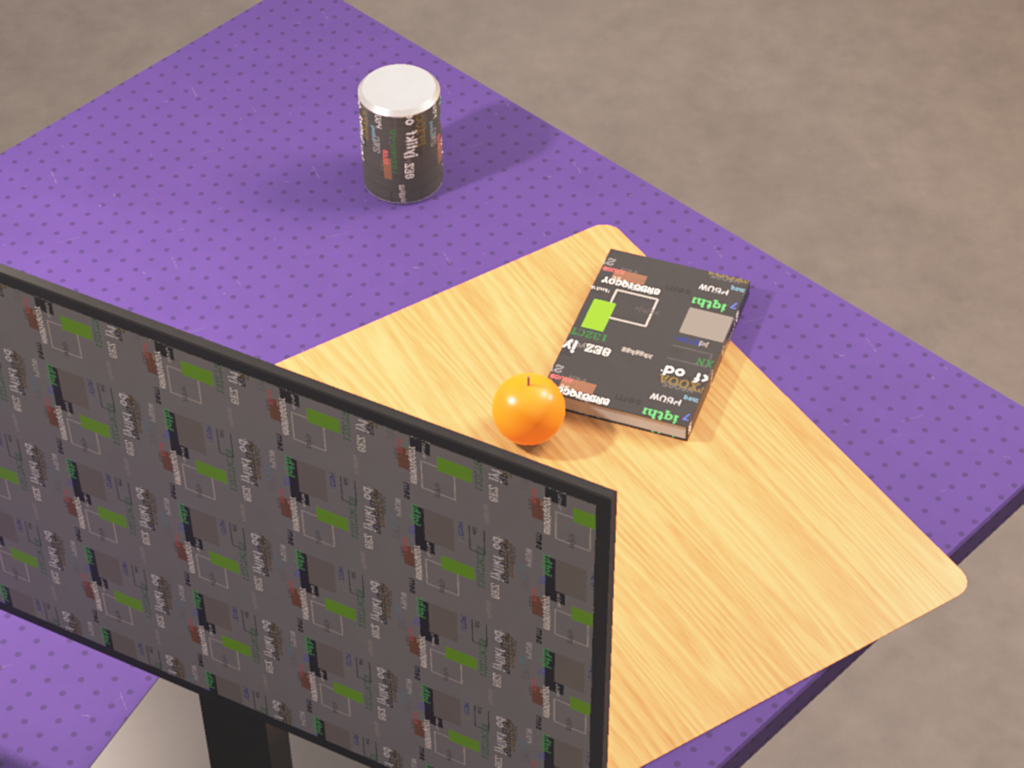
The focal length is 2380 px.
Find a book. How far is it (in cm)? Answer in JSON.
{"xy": [648, 343], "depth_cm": 203.1}
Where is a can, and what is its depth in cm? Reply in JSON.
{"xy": [401, 133], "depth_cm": 212.4}
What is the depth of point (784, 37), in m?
3.852
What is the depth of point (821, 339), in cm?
205.9
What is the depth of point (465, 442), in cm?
132.6
